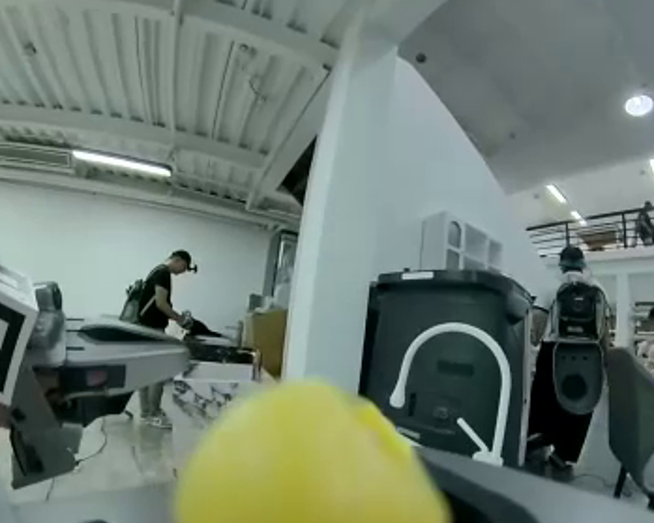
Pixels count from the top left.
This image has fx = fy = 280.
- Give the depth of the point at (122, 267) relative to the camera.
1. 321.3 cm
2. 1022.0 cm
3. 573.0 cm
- 1.
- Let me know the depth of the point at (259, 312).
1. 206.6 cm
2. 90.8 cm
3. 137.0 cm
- 1.
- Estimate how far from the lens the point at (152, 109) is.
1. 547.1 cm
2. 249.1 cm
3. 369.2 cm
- 2.
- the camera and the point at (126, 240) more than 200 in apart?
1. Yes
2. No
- 2.
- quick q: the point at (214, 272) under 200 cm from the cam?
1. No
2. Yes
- 1.
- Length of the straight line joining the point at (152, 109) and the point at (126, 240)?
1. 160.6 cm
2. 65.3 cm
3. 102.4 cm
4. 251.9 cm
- 1.
